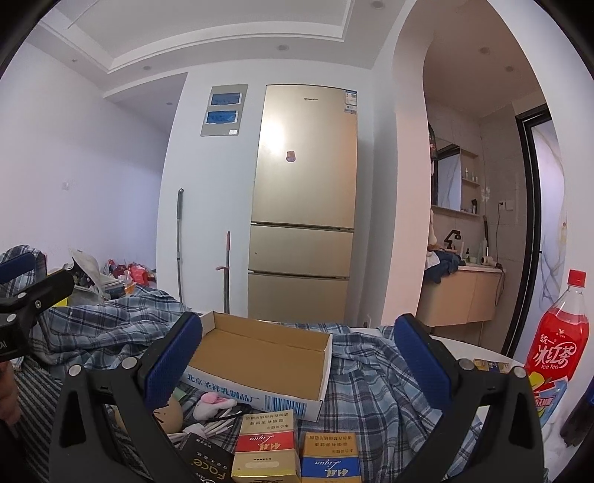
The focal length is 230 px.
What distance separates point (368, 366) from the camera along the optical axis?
33.7 centimetres

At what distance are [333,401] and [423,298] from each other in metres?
1.323

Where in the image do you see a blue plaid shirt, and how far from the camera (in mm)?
(374, 375), 315 mm

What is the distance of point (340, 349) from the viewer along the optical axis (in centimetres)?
39.4

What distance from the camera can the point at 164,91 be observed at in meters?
1.860

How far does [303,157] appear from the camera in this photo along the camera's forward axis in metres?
1.106

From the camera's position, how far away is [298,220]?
1133mm

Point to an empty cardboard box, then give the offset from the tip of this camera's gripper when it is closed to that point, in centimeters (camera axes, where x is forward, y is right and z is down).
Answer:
(259, 356), offset (22.7, -6.4, 14.8)

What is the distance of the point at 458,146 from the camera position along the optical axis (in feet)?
4.918

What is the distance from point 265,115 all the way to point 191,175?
2.847ft

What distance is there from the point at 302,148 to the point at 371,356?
1.034 metres

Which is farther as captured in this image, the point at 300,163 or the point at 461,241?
the point at 461,241

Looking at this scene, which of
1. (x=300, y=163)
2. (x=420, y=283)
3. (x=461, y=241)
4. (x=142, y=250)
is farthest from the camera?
(x=142, y=250)

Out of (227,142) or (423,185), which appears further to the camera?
(227,142)

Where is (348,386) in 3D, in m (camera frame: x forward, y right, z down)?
(0.292, 0.079, 0.207)

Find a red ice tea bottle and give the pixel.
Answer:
(560, 330)

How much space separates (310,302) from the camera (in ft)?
3.811

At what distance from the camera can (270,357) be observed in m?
0.355

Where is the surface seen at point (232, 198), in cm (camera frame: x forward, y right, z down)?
(163.7, -47.5, -37.4)

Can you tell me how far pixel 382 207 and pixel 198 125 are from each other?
1.589 meters
